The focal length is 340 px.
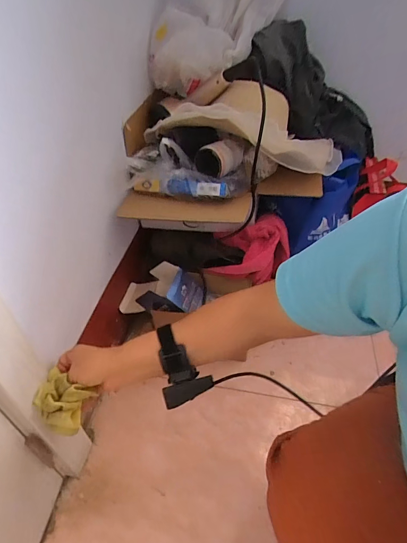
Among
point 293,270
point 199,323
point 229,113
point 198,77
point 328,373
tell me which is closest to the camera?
point 293,270

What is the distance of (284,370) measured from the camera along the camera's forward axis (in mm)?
790

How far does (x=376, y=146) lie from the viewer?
2.837 ft

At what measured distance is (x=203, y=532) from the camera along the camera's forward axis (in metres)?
0.585

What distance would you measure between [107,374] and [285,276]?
267 millimetres

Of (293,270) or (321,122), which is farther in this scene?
(321,122)

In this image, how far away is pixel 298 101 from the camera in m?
0.742

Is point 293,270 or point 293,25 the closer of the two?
point 293,270

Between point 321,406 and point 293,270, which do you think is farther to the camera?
point 321,406

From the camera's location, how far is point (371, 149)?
86.5 centimetres

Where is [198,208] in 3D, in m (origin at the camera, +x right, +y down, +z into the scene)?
(-0.009, -0.118, 0.644)

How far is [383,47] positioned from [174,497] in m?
1.018

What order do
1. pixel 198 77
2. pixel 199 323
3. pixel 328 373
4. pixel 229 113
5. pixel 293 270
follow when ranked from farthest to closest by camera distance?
pixel 328 373 > pixel 198 77 > pixel 229 113 > pixel 199 323 > pixel 293 270

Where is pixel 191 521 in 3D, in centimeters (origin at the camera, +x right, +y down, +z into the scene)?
(-2.1, 43.2, 59.6)

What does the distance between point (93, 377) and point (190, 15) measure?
73.5 centimetres

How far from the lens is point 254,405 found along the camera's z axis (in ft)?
2.394

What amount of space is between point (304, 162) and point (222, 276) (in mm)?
294

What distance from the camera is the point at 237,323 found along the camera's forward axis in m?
0.434

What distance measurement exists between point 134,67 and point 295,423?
2.812 ft

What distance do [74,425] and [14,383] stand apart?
3.92 inches

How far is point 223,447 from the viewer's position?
26.46 inches

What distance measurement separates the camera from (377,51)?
762 mm

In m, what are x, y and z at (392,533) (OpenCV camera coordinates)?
(0.182, 0.251, 0.331)
